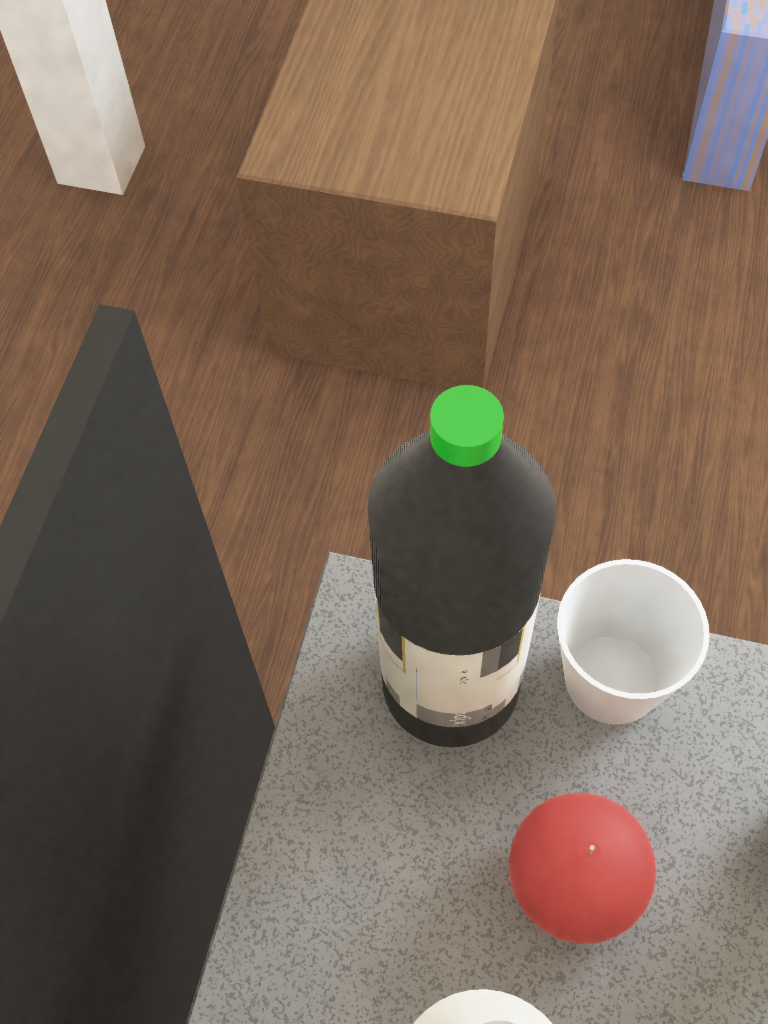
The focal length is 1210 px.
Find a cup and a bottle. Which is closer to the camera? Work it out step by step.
Cup: at (629, 639), depth ≈ 77.6 cm
Bottle: at (458, 569), depth ≈ 54.0 cm
Compare the depths: 54.0 < 77.6
Answer: bottle
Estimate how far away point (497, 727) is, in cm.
74.7
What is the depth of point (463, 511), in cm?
52.2
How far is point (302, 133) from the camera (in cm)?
158.6
